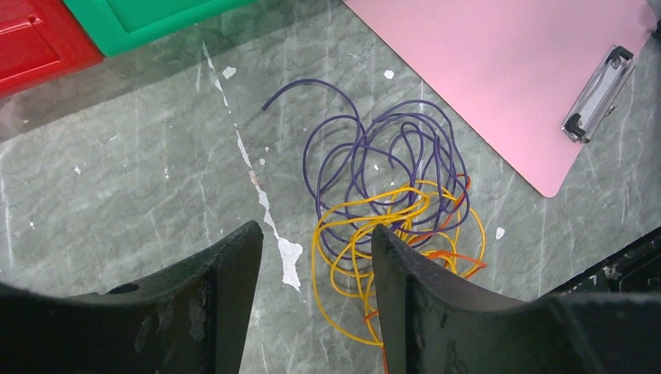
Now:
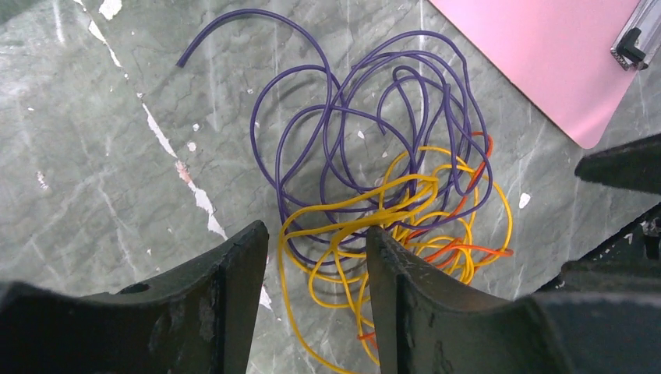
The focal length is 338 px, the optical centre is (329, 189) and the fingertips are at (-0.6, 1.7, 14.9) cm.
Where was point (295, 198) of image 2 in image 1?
[327, 206]
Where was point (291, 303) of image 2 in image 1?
[317, 288]
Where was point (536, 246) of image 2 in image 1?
[511, 274]
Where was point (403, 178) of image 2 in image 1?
[403, 189]
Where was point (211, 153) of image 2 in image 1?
[274, 168]
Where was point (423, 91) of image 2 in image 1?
[421, 141]
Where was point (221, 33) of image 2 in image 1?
[291, 92]
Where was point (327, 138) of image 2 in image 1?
[353, 166]
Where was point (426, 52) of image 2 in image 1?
[425, 115]
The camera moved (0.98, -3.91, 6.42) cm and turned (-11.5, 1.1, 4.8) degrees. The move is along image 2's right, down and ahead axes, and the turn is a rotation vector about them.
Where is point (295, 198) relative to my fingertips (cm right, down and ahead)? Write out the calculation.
In image 1: (327, 206)
Lens distortion: small
With the camera's turn undone = (327, 206) rotated by (11.5, -1.1, -4.8) degrees = (319, 138)
Parallax in y = 138 - 198 = -60 px
Pixels from centre = 138 - 189 = -51 px
Depth = (focal length * move down - pixels from centre * move ahead) / parallax = (338 * (-3.91) - (-51) * 6.42) / (-60) = (-1321.58 - (-327.42)) / (-60) = -994.16 / (-60) = 16.6 cm
Right of the camera = (x - centre x) * depth / focal length = (295 - 329) * 16.6 / 338 = -1.7 cm
Down from the camera = (y - centre y) * depth / focal length = (198 - 189) * 16.6 / 338 = 0.4 cm
From the fingertips = (right, down, depth) - fingertips = (-1.7, 0.4, 16.6) - (-0.6, 1.7, 14.9) = (-1.1, -1.3, 1.7) cm
Between the fingers? no
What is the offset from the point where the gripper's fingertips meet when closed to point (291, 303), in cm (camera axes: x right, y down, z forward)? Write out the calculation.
In image 1: (317, 288)
Lens distortion: small
With the camera's turn undone = (317, 288) rotated by (11.5, -1.1, -4.8) degrees = (316, 219)
Parallax in y = 219 - 303 = -84 px
Pixels from centre = 219 - 189 = 30 px
Depth = (focal length * move down - pixels from centre * move ahead) / parallax = (338 * (-3.91) - 30 * 6.42) / (-84) = (-1321.58 - 192.6) / (-84) = -1514.18 / (-84) = 18.0 cm
Right of the camera = (x - centre x) * depth / focal length = (291 - 329) * 18.0 / 338 = -2.0 cm
Down from the camera = (y - centre y) * depth / focal length = (303 - 189) * 18.0 / 338 = 6.1 cm
From the fingertips = (right, down, depth) - fingertips = (-2.0, 6.1, 18.0) - (-0.6, 1.7, 14.9) = (-1.4, 4.4, 3.1) cm
Between the fingers? no
